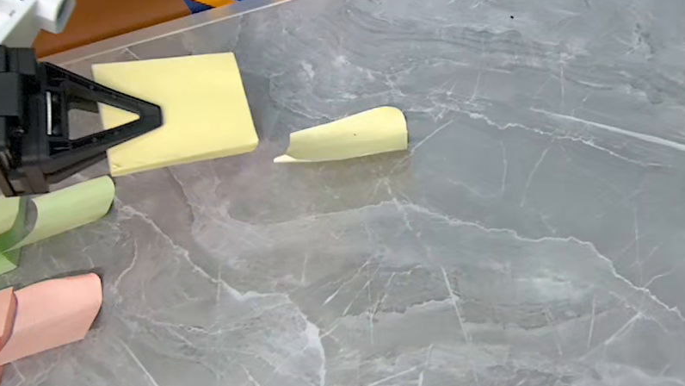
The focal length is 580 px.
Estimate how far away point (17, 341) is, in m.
0.452
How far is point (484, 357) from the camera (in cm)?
36.6
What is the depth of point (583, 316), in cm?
36.6
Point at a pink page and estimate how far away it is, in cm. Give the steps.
Pixel: (58, 307)
Edge pixels: (32, 284), (53, 347)
Size in pixels = √((53 − 32)² + (347 − 284)²) = 66 px
Actual size ≈ 5.5 cm
Depth = focal length × actual size ÷ size in pixels = 580 × 5.5 ÷ 66 = 48.3 cm
